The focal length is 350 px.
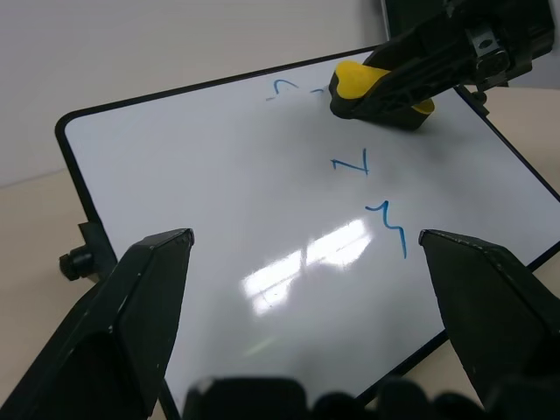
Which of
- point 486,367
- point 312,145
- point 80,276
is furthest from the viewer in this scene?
point 312,145

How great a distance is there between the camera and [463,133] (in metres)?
0.254

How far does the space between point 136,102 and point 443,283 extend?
19.2 centimetres

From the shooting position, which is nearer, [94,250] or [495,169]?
[94,250]

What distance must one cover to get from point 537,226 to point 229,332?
20.9 cm

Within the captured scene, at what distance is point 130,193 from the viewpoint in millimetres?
175

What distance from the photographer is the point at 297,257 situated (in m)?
0.178

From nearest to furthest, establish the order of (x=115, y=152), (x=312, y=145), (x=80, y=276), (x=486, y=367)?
(x=486, y=367), (x=80, y=276), (x=115, y=152), (x=312, y=145)

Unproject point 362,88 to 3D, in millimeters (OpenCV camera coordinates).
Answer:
(53, -82, 225)

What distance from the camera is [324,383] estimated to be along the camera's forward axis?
0.496 ft

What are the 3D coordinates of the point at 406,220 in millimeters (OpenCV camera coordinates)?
(74, 4, 204)

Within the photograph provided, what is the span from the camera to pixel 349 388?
5.99 inches

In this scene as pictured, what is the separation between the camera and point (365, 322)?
16.8 cm

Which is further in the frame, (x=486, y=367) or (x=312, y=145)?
(x=312, y=145)

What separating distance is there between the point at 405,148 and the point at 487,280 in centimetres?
17.4

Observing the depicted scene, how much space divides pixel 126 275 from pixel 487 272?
0.076 meters

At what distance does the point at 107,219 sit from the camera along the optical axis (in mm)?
166

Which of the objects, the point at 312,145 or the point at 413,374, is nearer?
the point at 413,374

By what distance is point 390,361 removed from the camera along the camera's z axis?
0.528 feet

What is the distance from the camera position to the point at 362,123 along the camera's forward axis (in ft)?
0.777

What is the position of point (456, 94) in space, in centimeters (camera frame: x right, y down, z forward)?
(14.2, -9.7, 27.6)

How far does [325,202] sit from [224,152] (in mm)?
66

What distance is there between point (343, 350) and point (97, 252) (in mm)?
119
